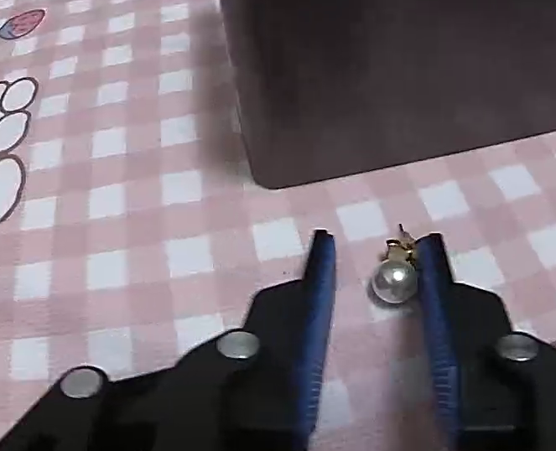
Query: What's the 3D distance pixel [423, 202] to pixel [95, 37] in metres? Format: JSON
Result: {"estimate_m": 0.153}
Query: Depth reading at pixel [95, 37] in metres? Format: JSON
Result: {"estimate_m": 0.202}
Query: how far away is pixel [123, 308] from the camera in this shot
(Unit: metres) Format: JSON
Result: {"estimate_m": 0.133}
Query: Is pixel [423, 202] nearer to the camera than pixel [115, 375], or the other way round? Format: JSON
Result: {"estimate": "pixel [115, 375]"}
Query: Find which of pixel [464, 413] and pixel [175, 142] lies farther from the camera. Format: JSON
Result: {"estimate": "pixel [175, 142]"}
